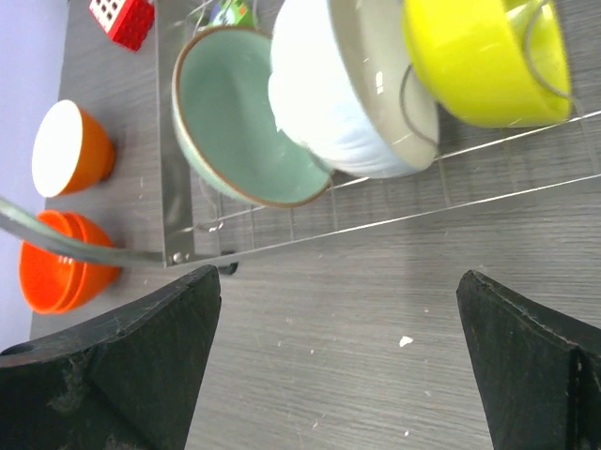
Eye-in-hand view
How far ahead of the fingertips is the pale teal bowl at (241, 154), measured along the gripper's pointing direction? It's 13.2 centimeters.
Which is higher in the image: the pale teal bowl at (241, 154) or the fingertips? The pale teal bowl at (241, 154) is higher in the image.
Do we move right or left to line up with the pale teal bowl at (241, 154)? For the pale teal bowl at (241, 154), it's left.
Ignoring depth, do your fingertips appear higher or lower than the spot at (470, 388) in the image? The fingertips are higher in the image.
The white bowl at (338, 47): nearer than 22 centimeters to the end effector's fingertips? Yes
